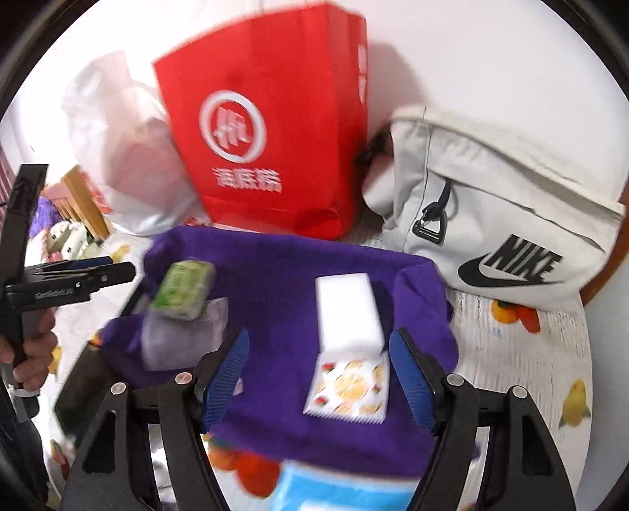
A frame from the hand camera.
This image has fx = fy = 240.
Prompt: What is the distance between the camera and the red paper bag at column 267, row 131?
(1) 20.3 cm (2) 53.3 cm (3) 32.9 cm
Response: 1

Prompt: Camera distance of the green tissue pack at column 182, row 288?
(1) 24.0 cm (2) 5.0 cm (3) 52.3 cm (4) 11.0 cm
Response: 1

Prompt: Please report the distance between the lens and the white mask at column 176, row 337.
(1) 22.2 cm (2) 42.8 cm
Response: 1

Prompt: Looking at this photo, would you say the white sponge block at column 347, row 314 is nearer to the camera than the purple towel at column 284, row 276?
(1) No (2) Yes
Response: 2

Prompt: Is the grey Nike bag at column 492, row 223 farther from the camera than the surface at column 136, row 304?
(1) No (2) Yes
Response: 1

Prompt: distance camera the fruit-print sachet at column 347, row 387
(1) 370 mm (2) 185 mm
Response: 2

